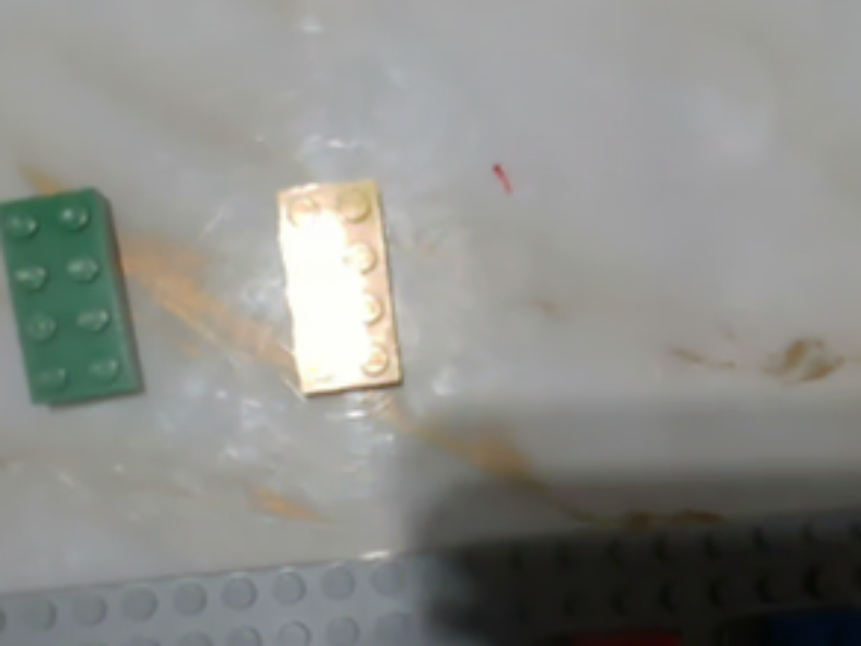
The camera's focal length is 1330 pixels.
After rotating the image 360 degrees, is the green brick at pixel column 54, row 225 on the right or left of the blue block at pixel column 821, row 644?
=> left
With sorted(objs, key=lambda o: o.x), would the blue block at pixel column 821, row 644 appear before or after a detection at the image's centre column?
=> after
